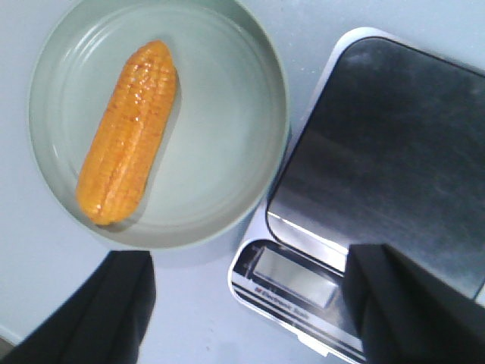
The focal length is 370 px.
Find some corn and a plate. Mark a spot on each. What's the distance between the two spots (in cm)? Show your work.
Corn: at (110, 189), depth ~ 25.5 cm
Plate: at (220, 155), depth ~ 27.7 cm
Offset across the image ~ 7.7 cm
Depth offset = 27.7 - 25.5 = 2.2 cm
Total distance = sqrt(offset across the image**2 + depth offset**2) = sqrt(7.7**2 + 2.2**2) = 8.0 cm
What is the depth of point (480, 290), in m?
0.22
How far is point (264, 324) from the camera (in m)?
0.29
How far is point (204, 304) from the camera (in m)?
0.29
